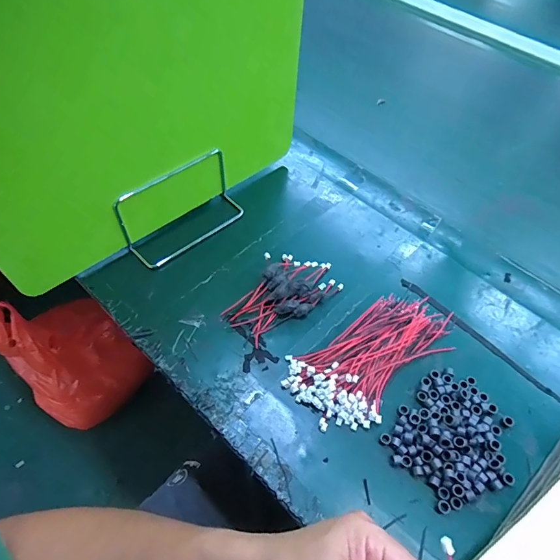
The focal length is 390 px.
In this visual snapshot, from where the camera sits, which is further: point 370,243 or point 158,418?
point 158,418

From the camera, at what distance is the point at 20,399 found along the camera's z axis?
1.004 meters

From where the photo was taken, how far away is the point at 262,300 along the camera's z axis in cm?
43.5

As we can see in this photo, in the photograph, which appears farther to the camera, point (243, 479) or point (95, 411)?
point (95, 411)

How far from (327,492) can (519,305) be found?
31.1cm

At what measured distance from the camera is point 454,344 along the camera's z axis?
426mm

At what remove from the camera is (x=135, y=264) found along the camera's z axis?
1.516 feet

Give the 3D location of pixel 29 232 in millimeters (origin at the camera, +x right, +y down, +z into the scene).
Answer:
(-225, -42, 347)

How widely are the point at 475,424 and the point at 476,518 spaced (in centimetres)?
7.9

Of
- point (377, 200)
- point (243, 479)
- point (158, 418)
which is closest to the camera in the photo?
point (243, 479)

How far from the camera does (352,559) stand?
0.764ft

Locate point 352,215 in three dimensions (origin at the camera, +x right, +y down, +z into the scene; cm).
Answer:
(9.6, -8.6, 53.2)

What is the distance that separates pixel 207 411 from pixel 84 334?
591 mm

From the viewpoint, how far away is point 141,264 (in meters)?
0.463

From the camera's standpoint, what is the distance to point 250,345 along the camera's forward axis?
1.360 ft

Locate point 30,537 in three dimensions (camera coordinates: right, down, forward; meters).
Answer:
(-0.183, 0.189, 0.272)

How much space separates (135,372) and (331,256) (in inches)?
27.64

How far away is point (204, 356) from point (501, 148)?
23.61 inches

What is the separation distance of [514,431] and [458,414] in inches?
2.24

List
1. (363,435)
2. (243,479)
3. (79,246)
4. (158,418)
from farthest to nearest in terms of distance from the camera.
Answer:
(158,418)
(243,479)
(79,246)
(363,435)

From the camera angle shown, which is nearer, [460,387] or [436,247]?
[460,387]

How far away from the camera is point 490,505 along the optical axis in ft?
1.111

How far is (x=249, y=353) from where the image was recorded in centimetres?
41.0
